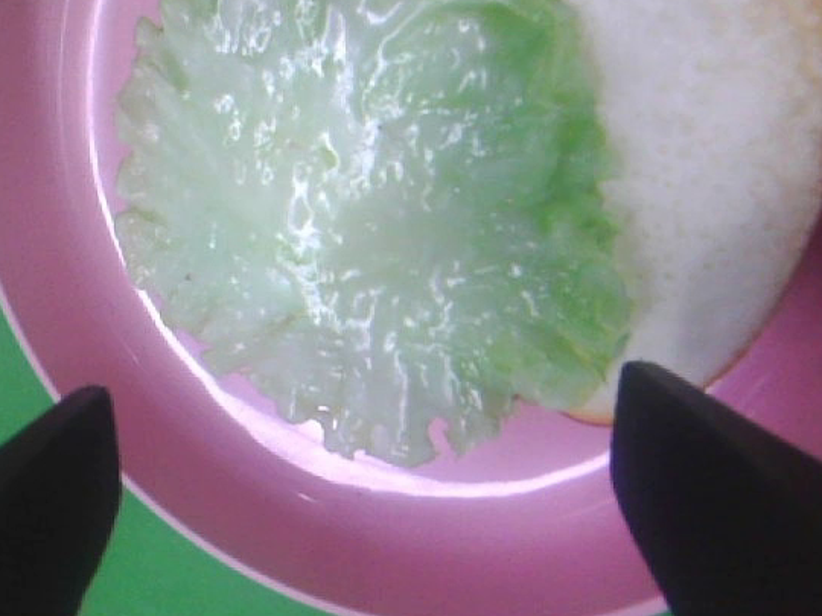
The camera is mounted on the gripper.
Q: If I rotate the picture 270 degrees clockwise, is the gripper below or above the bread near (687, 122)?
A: below
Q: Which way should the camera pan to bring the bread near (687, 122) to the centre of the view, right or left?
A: right
